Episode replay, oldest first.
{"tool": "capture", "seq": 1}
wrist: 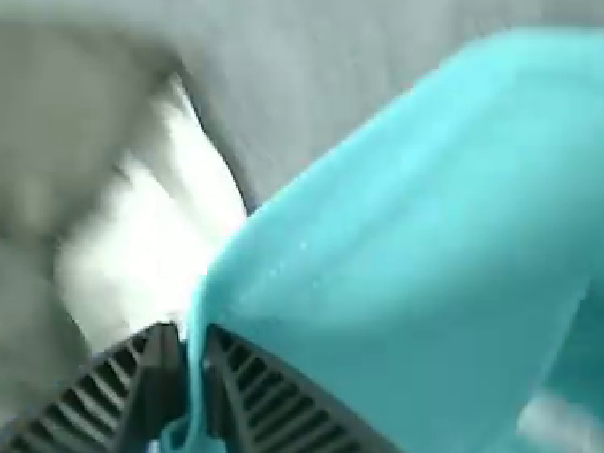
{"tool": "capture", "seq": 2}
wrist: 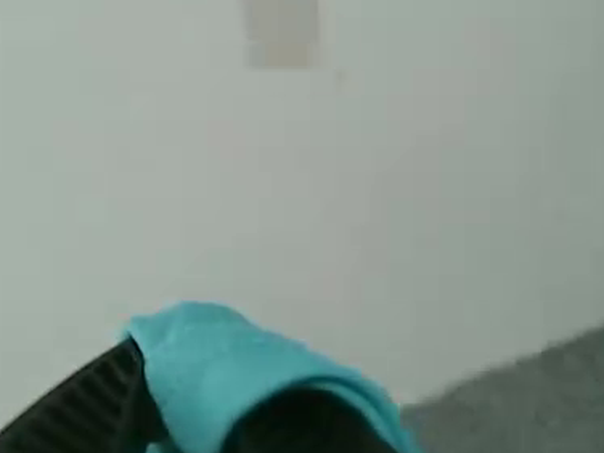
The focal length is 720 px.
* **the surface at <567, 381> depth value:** 26in.
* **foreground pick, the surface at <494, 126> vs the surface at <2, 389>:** The surface at <2, 389>.
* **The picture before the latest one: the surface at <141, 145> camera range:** 11in.
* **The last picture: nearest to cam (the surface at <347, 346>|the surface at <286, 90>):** The surface at <286, 90>.
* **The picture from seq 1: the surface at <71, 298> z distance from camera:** 10in.
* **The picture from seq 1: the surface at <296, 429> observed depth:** 4in.
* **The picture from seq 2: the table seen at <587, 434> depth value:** 23in.
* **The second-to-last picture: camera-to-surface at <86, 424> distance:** 4in.
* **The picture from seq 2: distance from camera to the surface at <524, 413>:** 25in.
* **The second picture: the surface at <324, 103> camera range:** 21in.
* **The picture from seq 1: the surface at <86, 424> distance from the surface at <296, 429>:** 1in.
